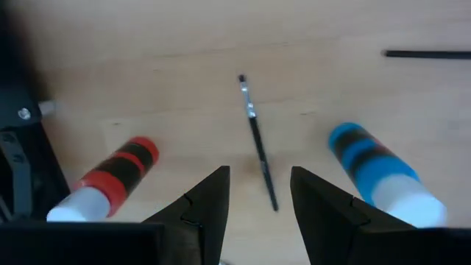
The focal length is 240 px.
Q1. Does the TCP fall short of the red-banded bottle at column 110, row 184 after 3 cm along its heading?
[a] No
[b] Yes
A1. b

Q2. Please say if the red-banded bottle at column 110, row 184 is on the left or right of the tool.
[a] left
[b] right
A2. a

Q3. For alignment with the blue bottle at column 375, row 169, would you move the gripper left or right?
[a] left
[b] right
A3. b

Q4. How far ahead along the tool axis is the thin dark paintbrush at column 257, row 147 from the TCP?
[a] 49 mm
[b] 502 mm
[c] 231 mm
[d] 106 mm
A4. d

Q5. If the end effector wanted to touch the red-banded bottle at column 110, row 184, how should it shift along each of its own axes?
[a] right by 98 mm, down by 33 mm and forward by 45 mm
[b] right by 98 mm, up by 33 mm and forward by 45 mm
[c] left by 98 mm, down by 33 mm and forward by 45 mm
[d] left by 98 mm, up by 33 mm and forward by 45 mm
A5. c

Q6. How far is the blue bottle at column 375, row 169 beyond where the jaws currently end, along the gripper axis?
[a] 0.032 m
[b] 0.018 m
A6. a

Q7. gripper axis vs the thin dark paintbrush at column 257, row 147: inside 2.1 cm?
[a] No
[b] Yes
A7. a

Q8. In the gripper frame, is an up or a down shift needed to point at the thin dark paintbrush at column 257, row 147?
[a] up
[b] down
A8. b

